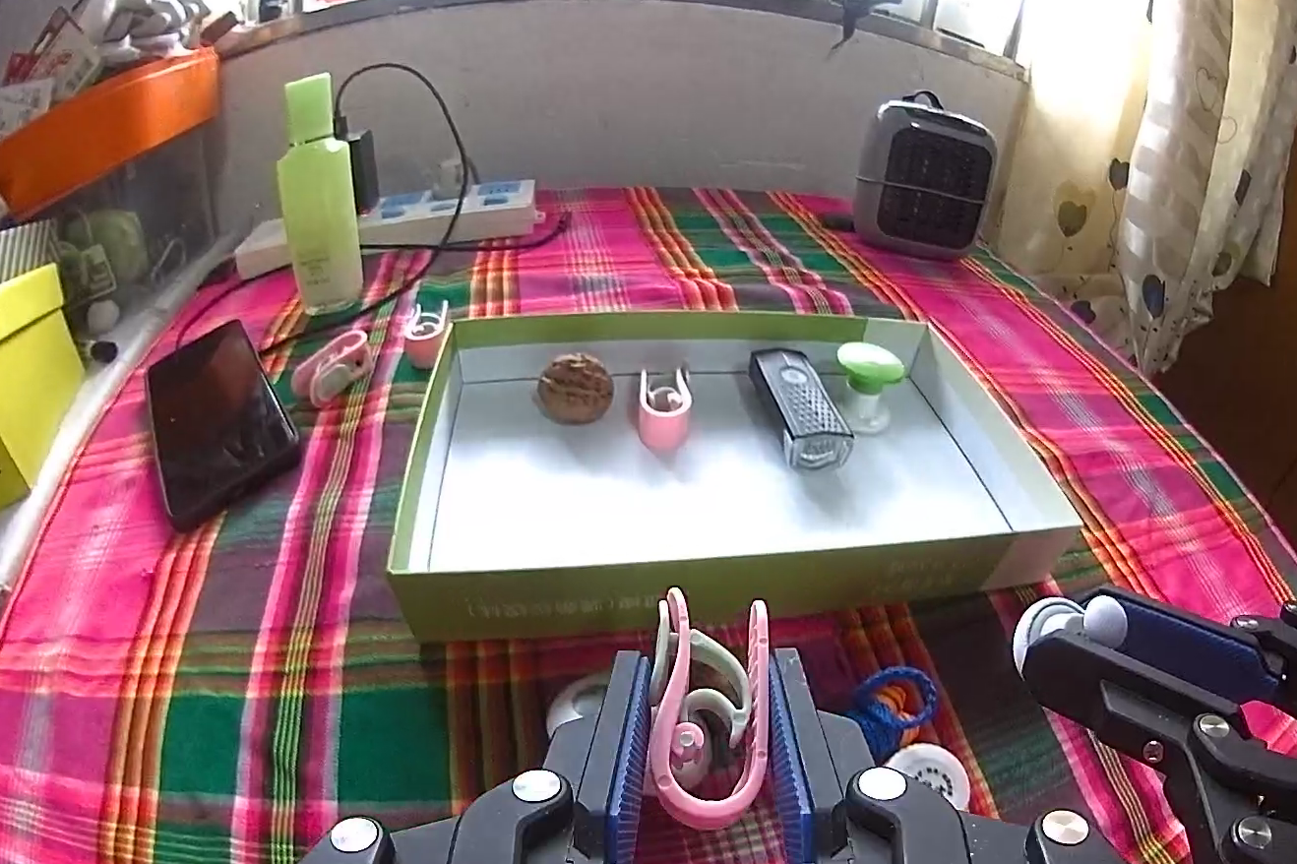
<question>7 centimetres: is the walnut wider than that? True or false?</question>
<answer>False</answer>
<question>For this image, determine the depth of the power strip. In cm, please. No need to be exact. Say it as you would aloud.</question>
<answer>Thirty-eight centimetres</answer>
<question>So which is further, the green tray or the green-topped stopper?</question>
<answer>The green-topped stopper</answer>
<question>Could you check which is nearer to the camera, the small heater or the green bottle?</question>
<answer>The green bottle</answer>
